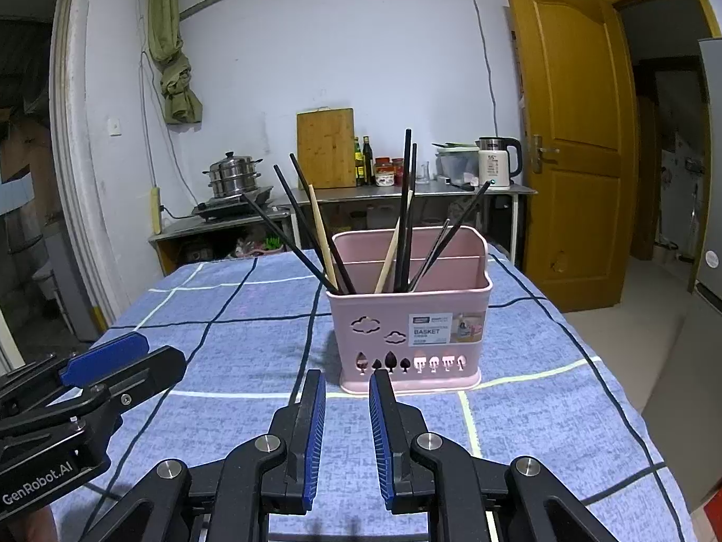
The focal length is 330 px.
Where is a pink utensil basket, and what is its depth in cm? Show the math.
Position in the image: (432, 329)
Endpoints: (332, 313), (487, 307)
Size in pixels = √((487 - 332)² + (313 - 307)²) = 155 px
True size ≈ 13.7 cm
Distance = focal length · true size / size in pixels = 330 · 13.7 / 155 = 29.2 cm
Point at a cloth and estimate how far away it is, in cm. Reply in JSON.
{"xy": [251, 324], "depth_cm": 46.2}
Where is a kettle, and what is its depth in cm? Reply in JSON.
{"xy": [494, 158], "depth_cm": 117.8}
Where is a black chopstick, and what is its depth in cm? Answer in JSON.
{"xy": [336, 256], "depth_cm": 30.3}
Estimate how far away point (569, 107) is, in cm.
108.5
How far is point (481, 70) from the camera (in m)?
1.349
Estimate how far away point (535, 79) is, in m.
1.057
